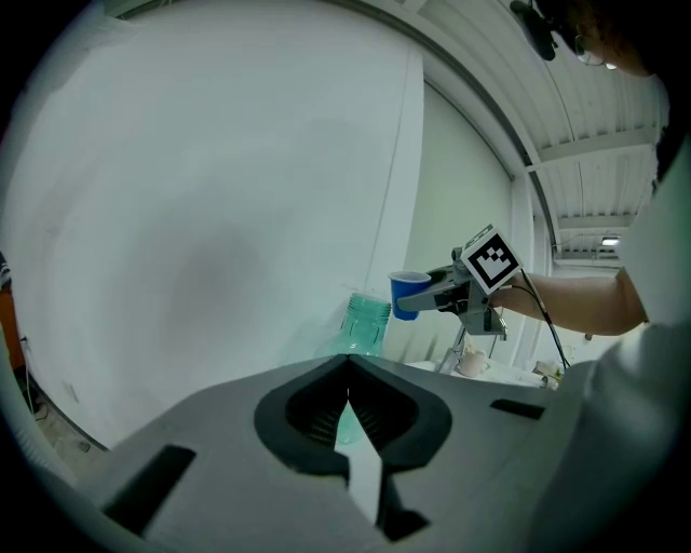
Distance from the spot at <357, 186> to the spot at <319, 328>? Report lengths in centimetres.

Approx. 32 cm.

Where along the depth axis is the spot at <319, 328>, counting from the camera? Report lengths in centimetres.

Approx. 32 cm.

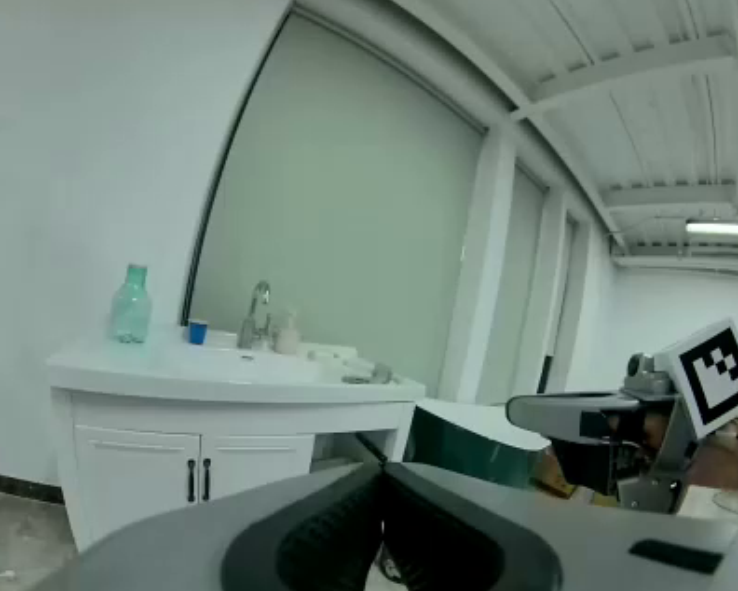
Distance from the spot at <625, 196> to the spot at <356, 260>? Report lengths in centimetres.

Approx. 323 cm.

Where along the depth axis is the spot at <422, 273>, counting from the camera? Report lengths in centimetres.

Approx. 169 cm.

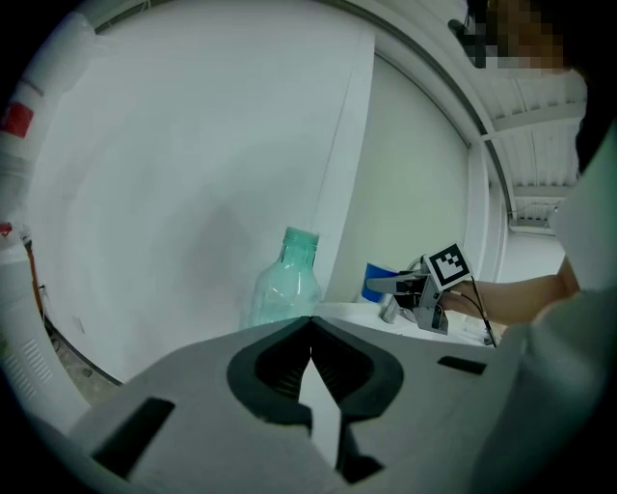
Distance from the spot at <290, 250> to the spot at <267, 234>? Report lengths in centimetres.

Approx. 13 cm.

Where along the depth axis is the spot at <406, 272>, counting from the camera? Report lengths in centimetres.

Approx. 29 cm.

